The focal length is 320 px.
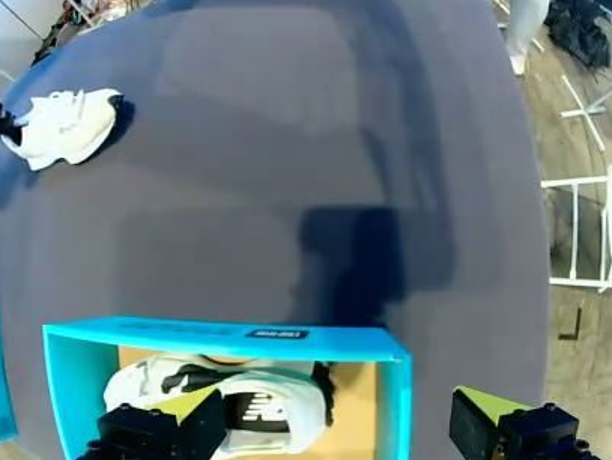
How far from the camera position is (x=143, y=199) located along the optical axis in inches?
16.26

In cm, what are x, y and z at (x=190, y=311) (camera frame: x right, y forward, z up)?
(-14.8, 37.4, -9.9)

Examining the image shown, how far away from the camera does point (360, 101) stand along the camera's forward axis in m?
0.40

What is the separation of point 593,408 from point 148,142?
1931 mm

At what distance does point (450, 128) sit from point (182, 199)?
369 millimetres

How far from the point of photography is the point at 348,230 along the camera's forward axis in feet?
1.22

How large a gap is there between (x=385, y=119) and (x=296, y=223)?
18.0cm

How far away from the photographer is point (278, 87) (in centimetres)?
42.1

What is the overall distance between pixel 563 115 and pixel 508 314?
1504mm

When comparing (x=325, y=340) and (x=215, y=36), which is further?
(x=215, y=36)

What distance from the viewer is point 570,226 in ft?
3.46

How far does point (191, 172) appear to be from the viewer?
410 millimetres

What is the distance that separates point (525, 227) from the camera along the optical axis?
348 mm

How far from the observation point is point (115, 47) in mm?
499

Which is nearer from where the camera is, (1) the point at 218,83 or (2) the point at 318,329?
(2) the point at 318,329

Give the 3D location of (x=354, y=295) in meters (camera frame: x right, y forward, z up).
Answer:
(0.055, 0.356, -0.075)

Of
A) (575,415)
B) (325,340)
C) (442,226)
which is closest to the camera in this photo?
(325,340)

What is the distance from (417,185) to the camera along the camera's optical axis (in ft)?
1.22

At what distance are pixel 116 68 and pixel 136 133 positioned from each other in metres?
0.20

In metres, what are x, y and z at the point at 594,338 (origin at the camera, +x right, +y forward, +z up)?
(1.332, 0.951, -0.459)

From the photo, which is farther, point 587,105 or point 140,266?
point 587,105

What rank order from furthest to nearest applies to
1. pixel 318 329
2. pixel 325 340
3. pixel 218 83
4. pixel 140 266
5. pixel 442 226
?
pixel 218 83
pixel 140 266
pixel 442 226
pixel 318 329
pixel 325 340

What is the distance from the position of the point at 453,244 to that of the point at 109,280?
18.56 inches
